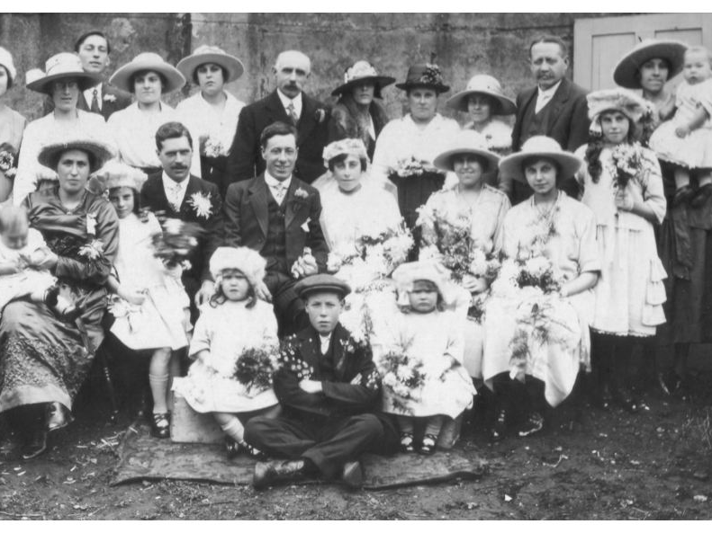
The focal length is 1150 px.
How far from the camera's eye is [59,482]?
17.9 feet

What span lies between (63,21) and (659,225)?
3366 millimetres

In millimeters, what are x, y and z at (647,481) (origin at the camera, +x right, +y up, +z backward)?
(1424, -1051, -5647)

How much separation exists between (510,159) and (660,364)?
134 cm

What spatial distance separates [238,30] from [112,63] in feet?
2.43

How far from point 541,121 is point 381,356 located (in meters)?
1.67

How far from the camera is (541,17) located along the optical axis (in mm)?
6391

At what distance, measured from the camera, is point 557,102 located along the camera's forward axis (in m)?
6.26

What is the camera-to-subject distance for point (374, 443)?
17.8 feet

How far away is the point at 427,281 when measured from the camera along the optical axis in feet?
18.6

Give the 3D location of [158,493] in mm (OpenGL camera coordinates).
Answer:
(-934, -1076, -5400)

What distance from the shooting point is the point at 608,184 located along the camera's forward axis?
6.04 metres

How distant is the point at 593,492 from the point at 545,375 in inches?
23.8

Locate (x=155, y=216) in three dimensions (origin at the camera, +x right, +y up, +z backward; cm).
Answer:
(-104, 26, -592)

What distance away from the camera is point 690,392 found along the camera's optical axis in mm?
5998

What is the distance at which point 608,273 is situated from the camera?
236 inches

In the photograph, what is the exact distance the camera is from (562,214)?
5.97 m

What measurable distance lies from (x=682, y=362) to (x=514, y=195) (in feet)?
4.11
